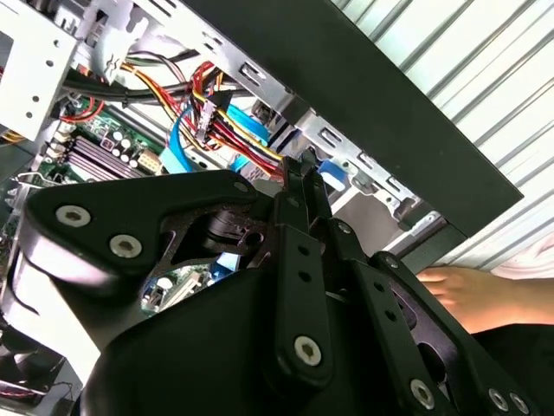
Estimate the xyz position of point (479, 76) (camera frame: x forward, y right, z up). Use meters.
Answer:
(0.317, 0.191, 0.121)

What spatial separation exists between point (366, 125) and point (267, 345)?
0.12m

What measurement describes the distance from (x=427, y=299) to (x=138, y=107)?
302 millimetres

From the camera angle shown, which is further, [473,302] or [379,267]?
[473,302]

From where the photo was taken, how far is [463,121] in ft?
1.12

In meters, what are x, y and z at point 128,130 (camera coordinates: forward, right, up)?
(0.323, -0.140, 0.072)

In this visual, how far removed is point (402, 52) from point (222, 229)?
276 millimetres

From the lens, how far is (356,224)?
284 millimetres

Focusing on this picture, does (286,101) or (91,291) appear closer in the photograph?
(91,291)

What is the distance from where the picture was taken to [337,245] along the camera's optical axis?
0.12m

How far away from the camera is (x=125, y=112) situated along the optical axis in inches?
12.67

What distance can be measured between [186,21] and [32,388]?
0.37 meters

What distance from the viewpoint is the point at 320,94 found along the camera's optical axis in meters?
0.15

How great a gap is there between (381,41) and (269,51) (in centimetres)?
20.3

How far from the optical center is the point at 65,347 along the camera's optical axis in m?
0.07

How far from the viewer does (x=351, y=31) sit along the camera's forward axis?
0.444 feet

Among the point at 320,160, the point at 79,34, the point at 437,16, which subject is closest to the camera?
the point at 320,160

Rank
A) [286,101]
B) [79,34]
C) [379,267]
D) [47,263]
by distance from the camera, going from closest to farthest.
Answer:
[47,263] < [379,267] < [286,101] < [79,34]

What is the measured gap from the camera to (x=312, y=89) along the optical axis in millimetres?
150

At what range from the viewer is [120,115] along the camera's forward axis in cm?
32.3

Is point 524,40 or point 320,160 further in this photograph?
point 524,40

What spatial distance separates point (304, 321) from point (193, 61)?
0.28 m

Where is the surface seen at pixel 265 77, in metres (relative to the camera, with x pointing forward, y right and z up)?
(0.149, -0.005, 0.056)
